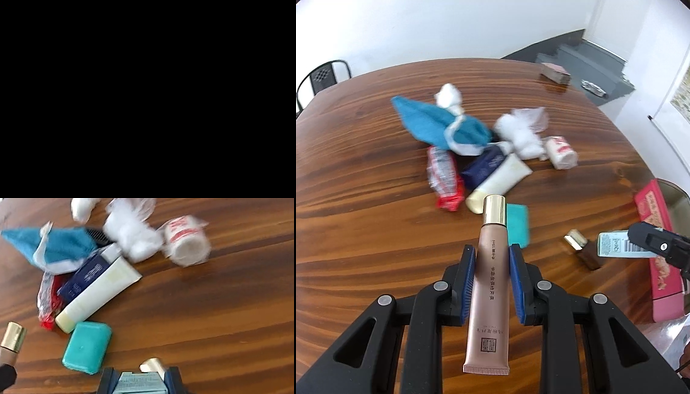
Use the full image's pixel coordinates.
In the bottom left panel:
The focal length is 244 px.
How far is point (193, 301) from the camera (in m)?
0.23
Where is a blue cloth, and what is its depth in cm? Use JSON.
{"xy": [55, 245], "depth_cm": 26.9}
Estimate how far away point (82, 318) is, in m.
0.26
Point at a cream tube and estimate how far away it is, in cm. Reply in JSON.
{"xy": [97, 295], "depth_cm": 25.9}
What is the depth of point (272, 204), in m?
0.25
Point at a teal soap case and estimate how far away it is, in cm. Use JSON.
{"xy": [87, 347], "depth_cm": 22.9}
